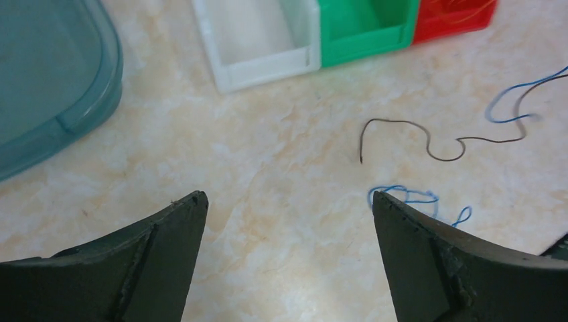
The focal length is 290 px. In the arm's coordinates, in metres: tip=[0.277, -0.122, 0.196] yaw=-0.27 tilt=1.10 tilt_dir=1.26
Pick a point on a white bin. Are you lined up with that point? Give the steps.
White bin: at (261, 36)
Where the gripper would land if it went straight down: (275, 214)
Gap right in the picture ≈ -0.021 m
Gap up in the picture ≈ 0.219 m
Picture right, in the arm's axes = (cos(yaw), sin(yaw)) = (cos(-0.27), sin(-0.27)) = (0.964, -0.267)
Picture up, in the arm's axes = (-sin(yaw), cos(yaw)) = (0.267, 0.964)
Move = gap right · picture right + gap up · picture up = -0.021 · (0.964, -0.267) + 0.219 · (0.267, 0.964) = (0.038, 0.217) m
Target = tip + move = (0.277, -0.122) + (0.038, 0.217) = (0.315, 0.095) m
Distance to move = √(0.038² + 0.217²) = 0.220 m
Lined up (within 0.02 m)? 0.220 ≥ 0.02, so no
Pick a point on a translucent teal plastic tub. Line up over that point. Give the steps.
Translucent teal plastic tub: at (59, 43)
Where the gripper would land if it went straight down: (275, 214)
Gap right in the picture ≈ -0.252 m
Gap up in the picture ≈ 0.190 m
Picture right, in the arm's axes = (cos(yaw), sin(yaw)) = (cos(-0.27), sin(-0.27)) = (0.964, -0.267)
Picture up, in the arm's axes = (-sin(yaw), cos(yaw)) = (0.267, 0.964)
Move = gap right · picture right + gap up · picture up = -0.252 · (0.964, -0.267) + 0.190 · (0.267, 0.964) = (-0.192, 0.250) m
Target = tip + move = (0.277, -0.122) + (-0.192, 0.250) = (0.085, 0.128) m
Distance to move = √((-0.192)² + 0.250²) = 0.315 m
Lined up before moving (within 0.02 m)? 0.315 ≥ 0.02, so no
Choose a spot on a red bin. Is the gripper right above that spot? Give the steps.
Red bin: at (448, 17)
Where the gripper would land if it went straight down: (275, 214)
Gap right in the picture ≈ 0.203 m
Gap up in the picture ≈ 0.234 m
Picture right, in the arm's axes = (cos(yaw), sin(yaw)) = (cos(-0.27), sin(-0.27)) = (0.964, -0.267)
Picture up, in the arm's axes = (-sin(yaw), cos(yaw)) = (0.267, 0.964)
Move = gap right · picture right + gap up · picture up = 0.203 · (0.964, -0.267) + 0.234 · (0.267, 0.964) = (0.258, 0.171) m
Target = tip + move = (0.277, -0.122) + (0.258, 0.171) = (0.535, 0.049) m
Distance to move = √(0.258² + 0.171²) = 0.310 m
Lined up (within 0.02 m)? 0.310 ≥ 0.02, so no
